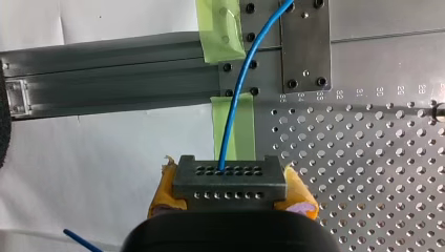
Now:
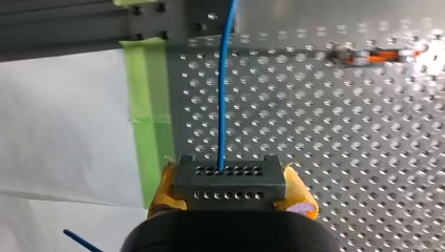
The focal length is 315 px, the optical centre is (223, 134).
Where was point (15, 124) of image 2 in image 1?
[94, 174]
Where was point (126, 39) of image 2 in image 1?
[214, 95]
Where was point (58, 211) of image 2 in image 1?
out of view
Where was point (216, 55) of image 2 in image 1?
[309, 110]
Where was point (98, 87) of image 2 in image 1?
[183, 140]
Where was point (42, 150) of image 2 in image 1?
[119, 201]
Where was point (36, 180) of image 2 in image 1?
[109, 230]
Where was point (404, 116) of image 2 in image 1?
out of view
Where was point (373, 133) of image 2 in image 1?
out of view
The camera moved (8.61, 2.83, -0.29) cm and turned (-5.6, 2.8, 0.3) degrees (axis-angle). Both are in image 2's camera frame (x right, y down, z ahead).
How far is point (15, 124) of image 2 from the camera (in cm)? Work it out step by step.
Match in image 1: (94, 174)
Lens distortion: small
Without the rotation = (94, 174) rotated by (5.6, -2.8, -0.3) degrees = (77, 144)
Shift in x = 77 - 15 = 62 px
Pixels from centre = 77 - 223 = -146 px
Depth = (focal length * move right - pixels from centre * move ahead) / shift = (315 * 8.61 - (-146) * (-0.29)) / 62 = (2712.15 - 42.34) / 62 = 2669.81 / 62 = 43.1 cm
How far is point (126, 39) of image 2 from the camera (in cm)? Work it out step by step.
Match in image 1: (214, 95)
Lens distortion: small
Without the rotation = (214, 95) rotated by (5.6, -2.8, -0.3) degrees = (198, 63)
Shift in x = 198 - 126 = 72 px
Pixels from centre = 198 - 223 = -25 px
Depth = (focal length * move right - pixels from centre * move ahead) / shift = (315 * 8.61 - (-25) * (-0.29)) / 72 = (2712.15 - 7.25) / 72 = 2704.9 / 72 = 37.6 cm
